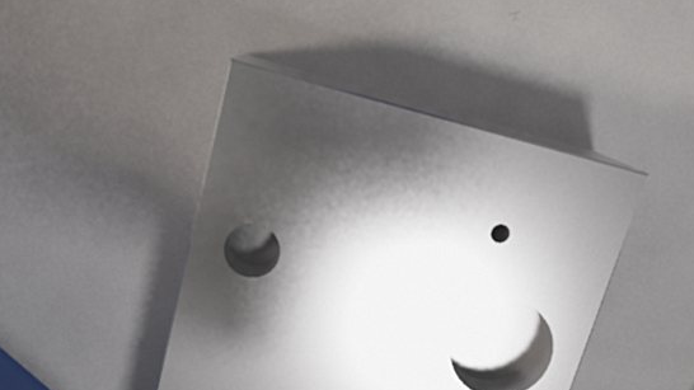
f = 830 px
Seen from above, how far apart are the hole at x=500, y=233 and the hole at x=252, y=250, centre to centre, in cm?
4.9 cm
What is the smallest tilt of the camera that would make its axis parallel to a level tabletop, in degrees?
79 deg
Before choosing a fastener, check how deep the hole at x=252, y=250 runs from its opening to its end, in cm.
0.9 cm
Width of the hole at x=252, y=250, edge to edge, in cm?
1.1 cm
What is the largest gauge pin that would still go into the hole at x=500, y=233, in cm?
0.4 cm
